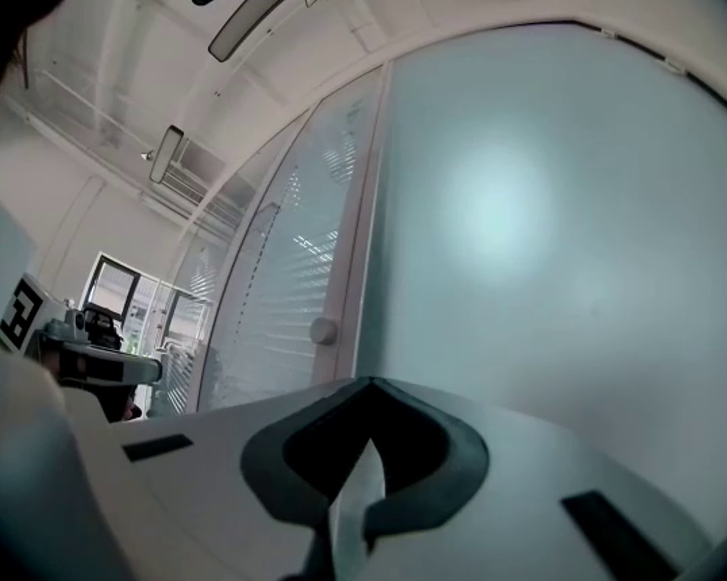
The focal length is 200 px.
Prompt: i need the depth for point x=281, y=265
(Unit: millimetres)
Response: 374

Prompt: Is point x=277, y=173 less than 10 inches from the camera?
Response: No

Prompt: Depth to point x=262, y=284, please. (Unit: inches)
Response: 15.4

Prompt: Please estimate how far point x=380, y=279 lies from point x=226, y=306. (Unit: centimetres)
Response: 41.0

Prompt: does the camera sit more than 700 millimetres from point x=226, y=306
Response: No

